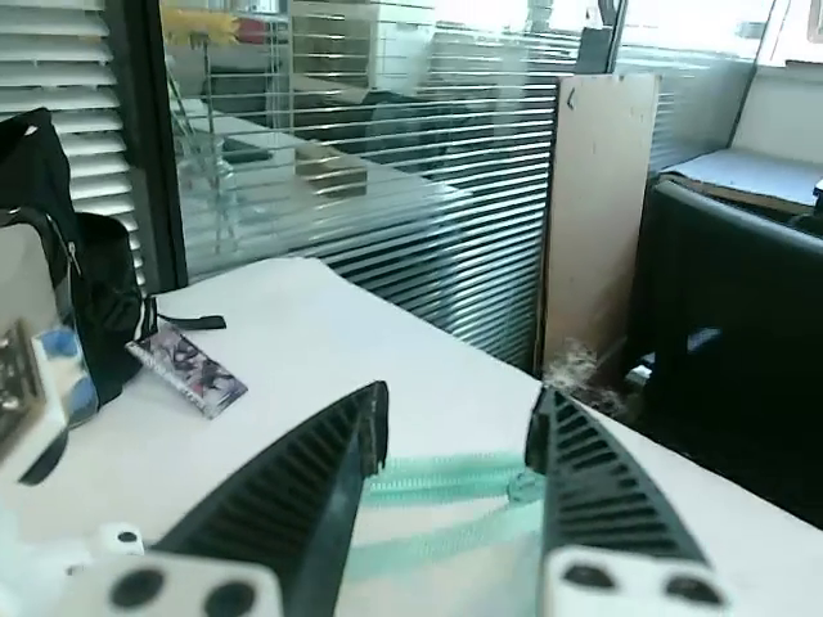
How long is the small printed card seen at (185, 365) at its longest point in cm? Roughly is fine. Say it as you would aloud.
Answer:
nine centimetres
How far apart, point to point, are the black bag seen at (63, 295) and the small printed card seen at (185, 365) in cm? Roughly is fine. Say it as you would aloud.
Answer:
twelve centimetres
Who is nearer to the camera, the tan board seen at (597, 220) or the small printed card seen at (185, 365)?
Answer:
the small printed card
